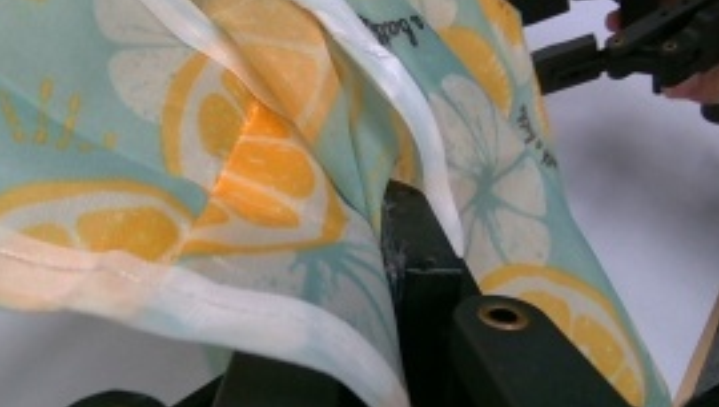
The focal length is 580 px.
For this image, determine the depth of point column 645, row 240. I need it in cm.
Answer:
36.4 centimetres
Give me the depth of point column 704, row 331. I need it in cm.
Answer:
34.3 centimetres
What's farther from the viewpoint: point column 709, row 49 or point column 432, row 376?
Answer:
Point column 709, row 49
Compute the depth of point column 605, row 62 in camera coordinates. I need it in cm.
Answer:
28.7 centimetres
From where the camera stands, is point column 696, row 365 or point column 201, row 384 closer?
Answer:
Point column 201, row 384
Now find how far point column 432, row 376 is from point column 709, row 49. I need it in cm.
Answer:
25.3 centimetres
